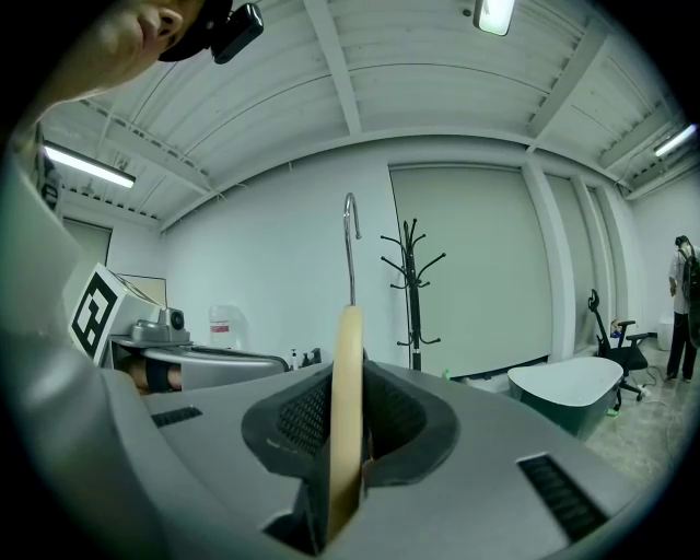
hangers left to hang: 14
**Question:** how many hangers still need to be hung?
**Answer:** there are 14 hangers left to hang.

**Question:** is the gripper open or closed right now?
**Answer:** closed on something

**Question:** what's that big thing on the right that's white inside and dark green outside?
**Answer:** it looks like a freestanding bathtub.

**Question:** What's the distance between the point at x=370, y=248 and the point at x=229, y=327? I need it in meters. Reply in plain English.
**Answer:** Around 1.47 m.

**Question:** Give the 3D distance separating the coat rack near x=413, y=287 and the point at x=337, y=189. I need it in meters. Reply in plain English.
**Answer:** Around 1.05 m.

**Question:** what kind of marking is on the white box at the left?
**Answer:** a black and white square marker

